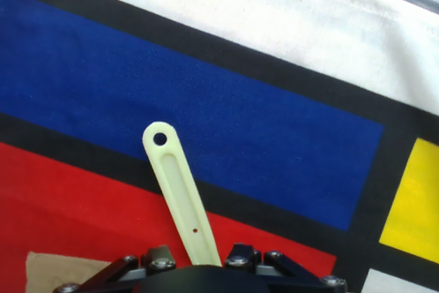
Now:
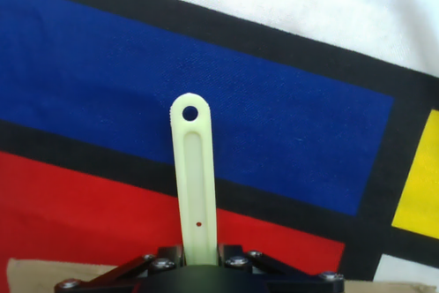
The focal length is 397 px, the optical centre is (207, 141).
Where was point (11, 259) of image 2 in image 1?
[30, 252]
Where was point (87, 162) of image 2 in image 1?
[108, 167]
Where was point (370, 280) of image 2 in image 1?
[358, 292]
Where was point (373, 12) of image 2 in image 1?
[367, 50]
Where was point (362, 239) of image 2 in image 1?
[352, 253]
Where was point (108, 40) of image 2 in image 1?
[135, 60]
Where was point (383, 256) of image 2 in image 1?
[371, 270]
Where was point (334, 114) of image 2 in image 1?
[330, 137]
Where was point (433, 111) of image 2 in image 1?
[418, 139]
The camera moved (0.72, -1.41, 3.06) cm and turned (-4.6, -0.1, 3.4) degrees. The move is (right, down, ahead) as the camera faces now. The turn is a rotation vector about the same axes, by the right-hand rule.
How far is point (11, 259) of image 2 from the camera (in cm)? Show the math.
In image 1: (30, 252)
Lens distortion: small
Without the rotation = (30, 252) rotated by (4.6, 0.1, -3.4) degrees = (40, 228)
Shift in y = 228 − 259 = -31 px
Pixels from centre = 228 − 141 = 87 px
Depth = (focal length × move down − pixels from centre × move ahead) ÷ shift = (397 × (-1.41) − 87 × 3.06) ÷ (-31) = (-559.77 − 266.22) ÷ (-31) = -825.99 ÷ (-31) = 26.6 cm
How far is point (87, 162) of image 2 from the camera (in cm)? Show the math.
In image 1: (108, 167)
Lens distortion: small
Without the rotation = (108, 167) rotated by (4.6, 0.1, -3.4) degrees = (110, 141)
Shift in x = 110 − 87 = 23 px
Pixels from centre = 110 − 207 = -97 px
Depth = (focal length × move right − pixels from centre × move ahead) ÷ shift = (397 × 0.72 − (-97) × 3.06) ÷ 23 = (285.84 − (-296.82)) ÷ 23 = 582.66 ÷ 23 = 25.3 cm
